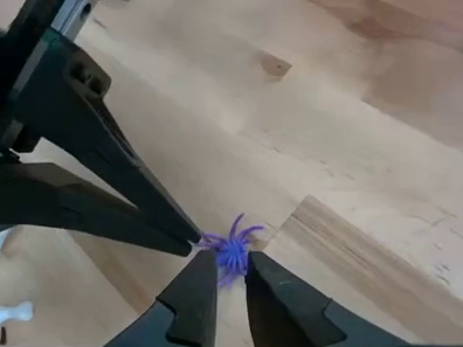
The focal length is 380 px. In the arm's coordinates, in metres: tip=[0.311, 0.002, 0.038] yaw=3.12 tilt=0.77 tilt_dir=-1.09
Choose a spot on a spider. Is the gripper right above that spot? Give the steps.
Spider: pixel (232, 247)
Where the gripper would land: (278, 287)
Offset right in the picture ≈ -0.018 m
Offset up in the picture ≈ 0.018 m
Picture right, in the arm's axes = (cos(yaw), sin(yaw)) = (cos(3.12), sin(3.12)) = (-1.000, 0.022)
Picture up, in the arm's axes = (-sin(yaw), cos(yaw)) = (-0.022, -1.000)
Move = offset right × picture right + offset up × picture up = -0.018 × (-1.000, 0.022) + 0.018 × (-0.022, -1.000) = (0.018, -0.018) m
New position = tip + move = (0.311, 0.002) + (0.018, -0.018) = (0.329, -0.016) m
Distance to move = √(0.018² + (-0.018)²) = 0.025 m
Lined up (within 0.02 m)? 0.025 ≥ 0.02, so no
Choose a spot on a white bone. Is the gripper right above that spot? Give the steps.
White bone: pixel (2, 313)
Where the gripper would land: (278, 287)
Offset right in the picture ≈ -0.141 m
Offset up in the picture ≈ -0.009 m
Picture right, in the arm's axes = (cos(yaw), sin(yaw)) = (cos(3.12), sin(3.12)) = (-1.000, 0.022)
Picture up, in the arm's axes = (-sin(yaw), cos(yaw)) = (-0.022, -1.000)
Move = offset right × picture right + offset up × picture up = -0.141 × (-1.000, 0.022) + (-0.009) × (-0.022, -1.000) = (0.141, 0.006) m
New position = tip + move = (0.311, 0.002) + (0.141, 0.006) = (0.452, 0.008) m
Distance to move = √(0.141² + 0.006²) = 0.141 m
Lined up (within 0.02 m)? 0.141 ≥ 0.02, so no
